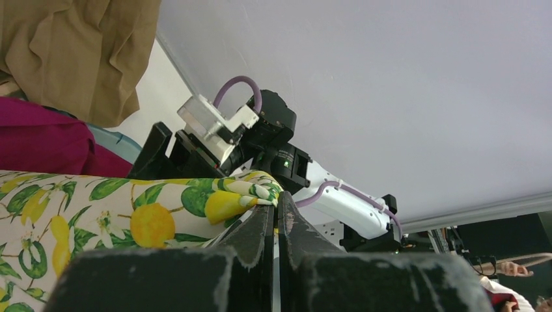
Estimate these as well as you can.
Checking the surface at column 129, row 67 against the surface at column 22, row 116, the one with less depth is the surface at column 22, row 116.
As for the surface at column 139, row 96 and the surface at column 50, row 103, the farther away is the surface at column 139, row 96.
Of the surface at column 224, row 99 and the surface at column 448, row 182, nearest the camera position is the surface at column 448, row 182.
The camera is separated from the surface at column 210, row 162 by 0.305 metres.
The straight-line distance between the surface at column 22, row 116 and the surface at column 139, row 96 is 0.310 metres.
